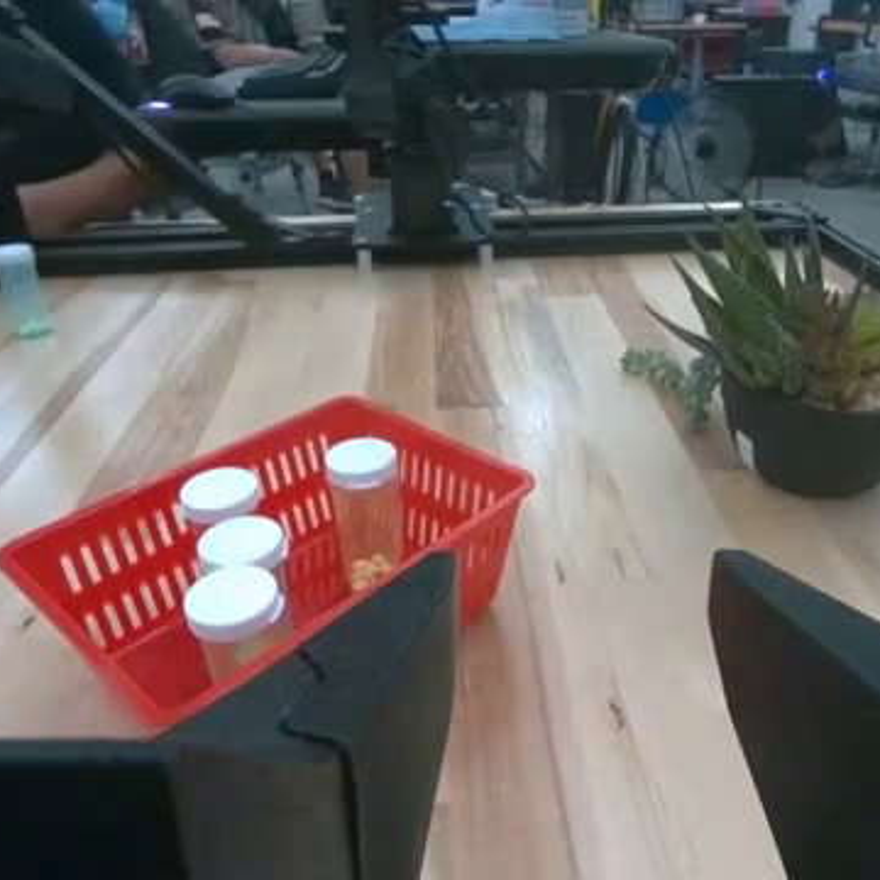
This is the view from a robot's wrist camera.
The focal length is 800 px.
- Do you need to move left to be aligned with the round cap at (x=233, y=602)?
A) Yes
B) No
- A
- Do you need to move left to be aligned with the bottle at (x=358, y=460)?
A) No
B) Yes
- B
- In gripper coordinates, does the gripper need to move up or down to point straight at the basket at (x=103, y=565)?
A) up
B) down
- B
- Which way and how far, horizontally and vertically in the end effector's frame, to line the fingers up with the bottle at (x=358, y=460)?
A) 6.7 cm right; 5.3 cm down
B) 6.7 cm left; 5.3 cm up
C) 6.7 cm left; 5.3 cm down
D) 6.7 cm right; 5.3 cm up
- C
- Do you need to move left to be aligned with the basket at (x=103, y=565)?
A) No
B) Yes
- B
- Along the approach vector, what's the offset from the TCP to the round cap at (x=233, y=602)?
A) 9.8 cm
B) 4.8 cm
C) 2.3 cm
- A
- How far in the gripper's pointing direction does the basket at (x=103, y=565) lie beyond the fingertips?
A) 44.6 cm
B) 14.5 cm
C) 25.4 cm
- B
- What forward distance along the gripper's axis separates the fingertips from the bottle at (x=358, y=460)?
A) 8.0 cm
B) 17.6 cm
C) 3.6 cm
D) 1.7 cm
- B
